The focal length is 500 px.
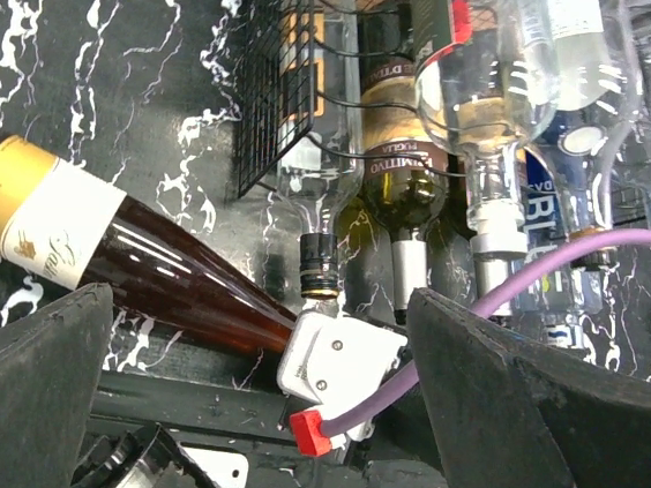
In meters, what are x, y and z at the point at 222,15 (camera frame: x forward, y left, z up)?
(0.453, 0.096, 0.213)

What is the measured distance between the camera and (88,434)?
344 mm

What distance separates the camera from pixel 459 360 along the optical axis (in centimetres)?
11.5

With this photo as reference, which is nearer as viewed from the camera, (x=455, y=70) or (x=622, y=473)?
(x=622, y=473)

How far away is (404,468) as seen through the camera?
17.85 inches

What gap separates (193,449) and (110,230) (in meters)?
0.188

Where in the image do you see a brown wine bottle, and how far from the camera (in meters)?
[121,258], 0.289 meters

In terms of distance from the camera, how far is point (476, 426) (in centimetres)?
10.7

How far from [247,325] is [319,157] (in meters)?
0.137

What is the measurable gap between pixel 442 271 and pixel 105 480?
36.8cm

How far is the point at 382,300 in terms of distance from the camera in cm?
47.4

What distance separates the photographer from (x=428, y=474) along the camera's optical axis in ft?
1.525

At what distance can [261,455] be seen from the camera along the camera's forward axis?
39.8cm

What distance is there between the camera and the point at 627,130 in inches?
15.64

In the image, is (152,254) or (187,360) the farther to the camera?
(187,360)

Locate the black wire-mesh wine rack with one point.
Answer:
(275, 84)

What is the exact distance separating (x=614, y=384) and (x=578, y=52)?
0.366 m

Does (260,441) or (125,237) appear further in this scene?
(260,441)

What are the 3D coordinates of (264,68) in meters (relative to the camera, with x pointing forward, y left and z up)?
(0.414, 0.051, 0.147)
